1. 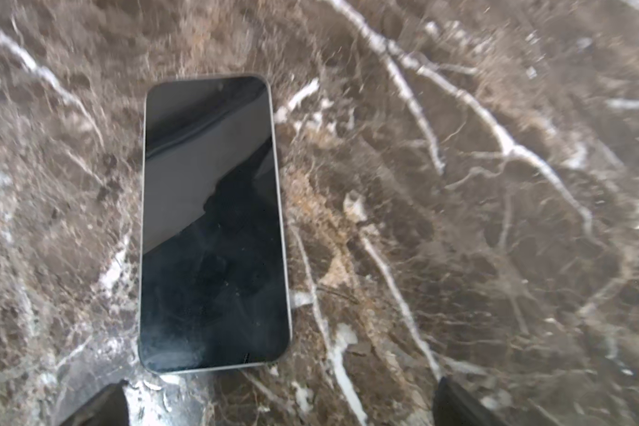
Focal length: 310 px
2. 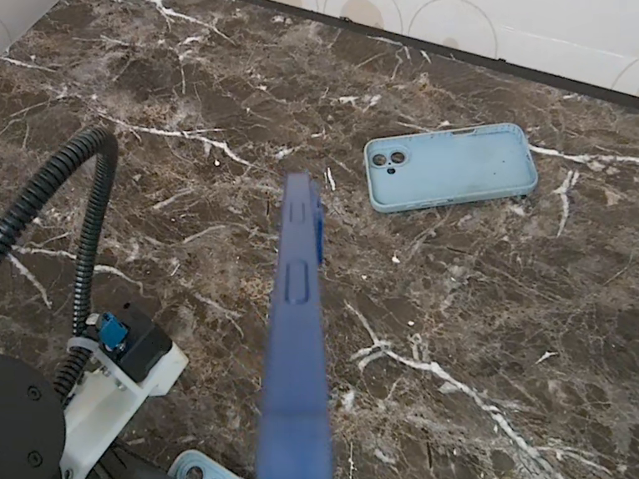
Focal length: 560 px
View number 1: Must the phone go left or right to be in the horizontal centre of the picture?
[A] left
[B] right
B
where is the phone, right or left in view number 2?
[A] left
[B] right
B
